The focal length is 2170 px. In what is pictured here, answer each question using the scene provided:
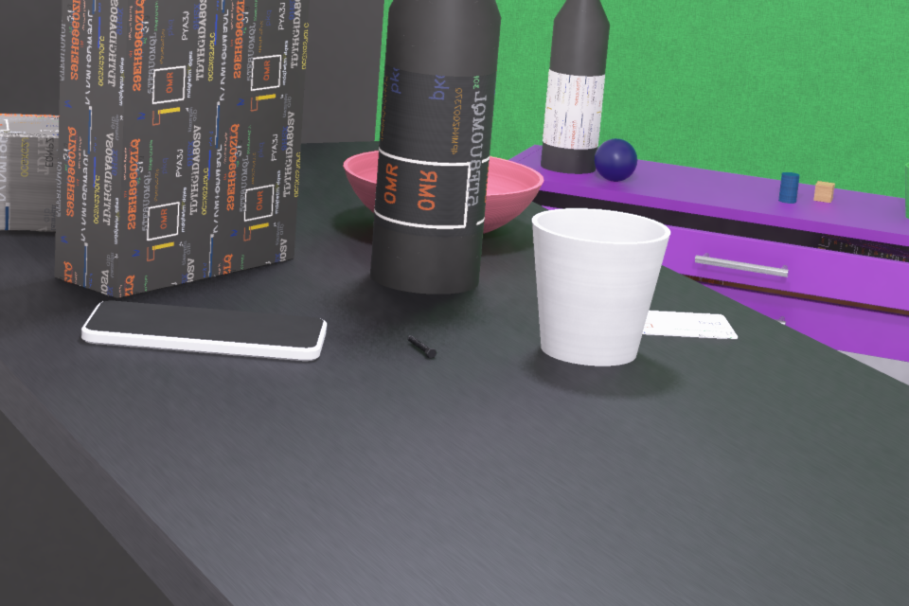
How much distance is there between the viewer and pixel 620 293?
4.356 ft

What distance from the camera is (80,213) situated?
1412 mm

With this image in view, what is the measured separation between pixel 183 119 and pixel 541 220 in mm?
245

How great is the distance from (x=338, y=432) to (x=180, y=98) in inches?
12.49

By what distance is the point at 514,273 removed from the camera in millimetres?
1544

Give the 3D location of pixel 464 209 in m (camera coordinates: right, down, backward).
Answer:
(0.007, -0.063, -1.466)

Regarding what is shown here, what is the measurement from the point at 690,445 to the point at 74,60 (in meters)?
0.48

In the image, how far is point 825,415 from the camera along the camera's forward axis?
1.29 m

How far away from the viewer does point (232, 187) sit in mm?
1465

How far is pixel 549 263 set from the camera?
4.377 feet

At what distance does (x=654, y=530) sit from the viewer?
108.8 cm

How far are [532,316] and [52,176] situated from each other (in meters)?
0.37

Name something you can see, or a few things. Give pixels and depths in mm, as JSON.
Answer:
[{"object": "card", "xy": [687, 325], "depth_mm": 1447}, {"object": "bolt", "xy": [422, 347], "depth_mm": 1342}]

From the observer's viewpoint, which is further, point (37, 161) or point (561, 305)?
point (37, 161)

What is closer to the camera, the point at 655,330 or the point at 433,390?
the point at 433,390

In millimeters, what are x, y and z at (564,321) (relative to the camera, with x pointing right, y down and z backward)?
(68, 11, -1340)

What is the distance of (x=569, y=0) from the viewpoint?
11.004 feet

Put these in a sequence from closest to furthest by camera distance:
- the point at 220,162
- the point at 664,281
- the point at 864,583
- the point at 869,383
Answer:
the point at 864,583 → the point at 869,383 → the point at 220,162 → the point at 664,281
